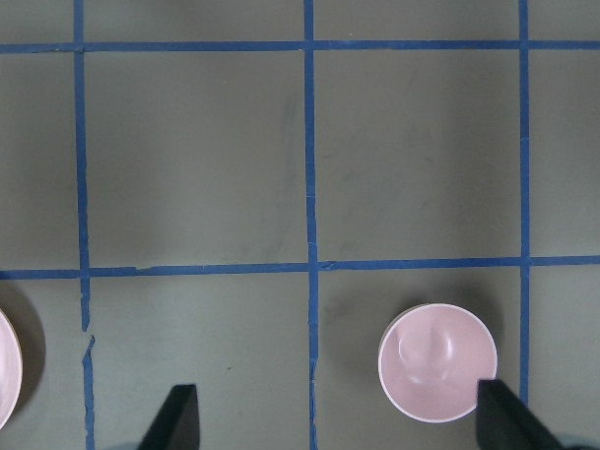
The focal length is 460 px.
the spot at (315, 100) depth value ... 49 centimetres
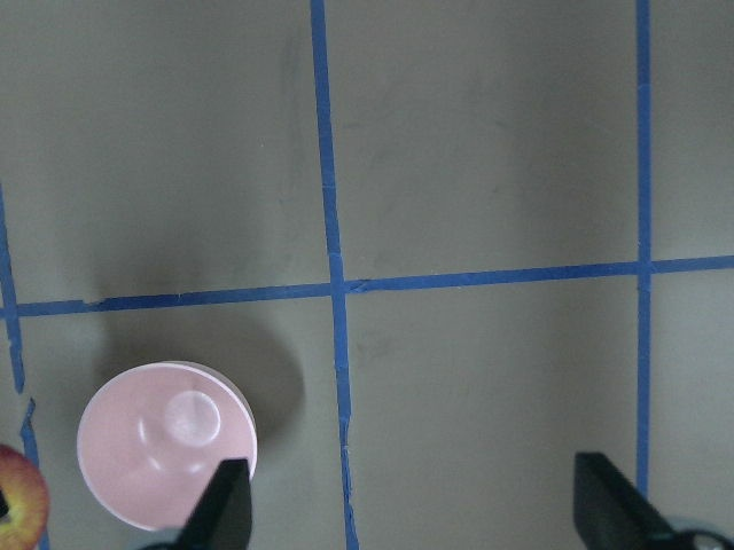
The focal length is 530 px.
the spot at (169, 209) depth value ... 39 centimetres
